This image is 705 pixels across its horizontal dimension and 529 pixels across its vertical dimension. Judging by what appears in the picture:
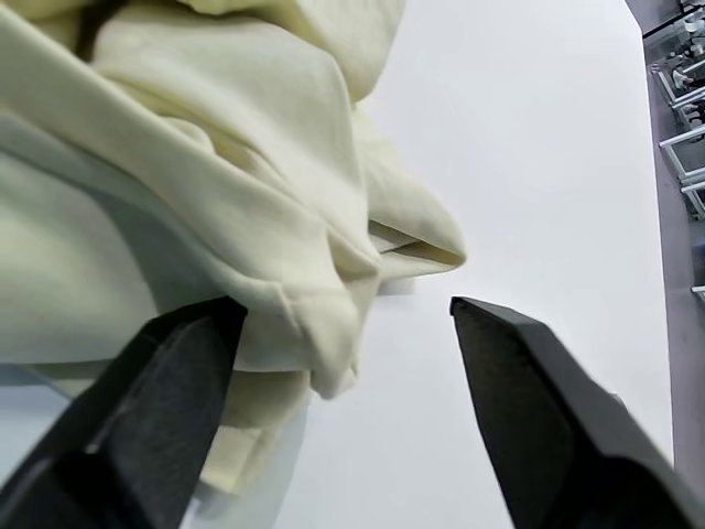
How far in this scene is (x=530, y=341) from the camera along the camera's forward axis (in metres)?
0.067

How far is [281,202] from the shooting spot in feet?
0.254

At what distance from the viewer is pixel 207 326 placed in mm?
72

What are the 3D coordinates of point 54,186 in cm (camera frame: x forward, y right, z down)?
(7.6, -6.8, -2.2)

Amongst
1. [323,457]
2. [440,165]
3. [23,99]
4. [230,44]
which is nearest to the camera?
[23,99]

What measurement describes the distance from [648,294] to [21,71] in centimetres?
48.0

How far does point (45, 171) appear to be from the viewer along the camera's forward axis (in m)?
0.075

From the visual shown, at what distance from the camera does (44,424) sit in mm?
84

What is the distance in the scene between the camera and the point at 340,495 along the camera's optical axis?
127 mm

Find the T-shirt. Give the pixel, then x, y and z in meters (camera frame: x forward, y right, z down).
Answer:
(274, 220), at (0.077, -0.018, -0.014)

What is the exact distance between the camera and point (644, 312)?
341 mm

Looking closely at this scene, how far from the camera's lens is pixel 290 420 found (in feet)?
0.392

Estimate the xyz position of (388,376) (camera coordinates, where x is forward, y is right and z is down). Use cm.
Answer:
(14.8, 1.6, 4.1)

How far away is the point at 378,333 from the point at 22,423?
0.116m

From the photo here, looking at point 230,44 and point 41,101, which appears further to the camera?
point 230,44

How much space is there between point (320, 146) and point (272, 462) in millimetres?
105

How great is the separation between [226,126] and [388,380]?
11.5 centimetres

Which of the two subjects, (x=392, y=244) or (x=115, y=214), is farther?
(x=392, y=244)
